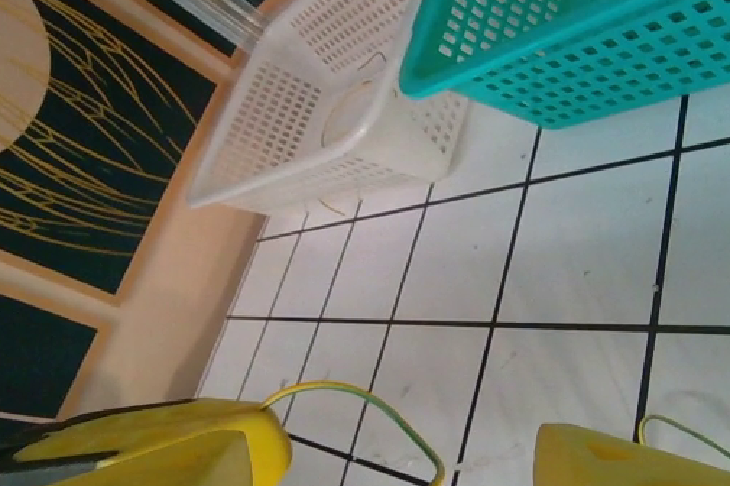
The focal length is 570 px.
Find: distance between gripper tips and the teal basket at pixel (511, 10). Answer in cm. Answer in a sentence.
The separation between the fingertips and the teal basket measures 37.4 centimetres.
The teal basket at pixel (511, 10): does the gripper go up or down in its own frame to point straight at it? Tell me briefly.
The gripper should go up.
